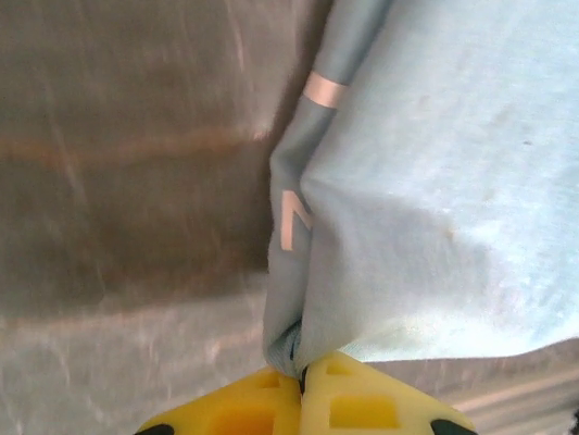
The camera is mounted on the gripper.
Question: point (474, 276) or point (271, 101) nearer to camera
Answer: Point (271, 101), by the look of it.

Question: Work out how far the cloth @ (465, 190) is from point (201, 71).
Answer: 67 mm or so.

Question: What's the distance from my viewpoint to the cloth @ (465, 190)?
Answer: Somewhere near 102 mm.

Question: Distance, point (35, 386) to point (518, 404)?
Answer: Estimated: 263 mm.

Question: How far back from the lens is point (518, 404)?
Answer: It's about 256 mm away.

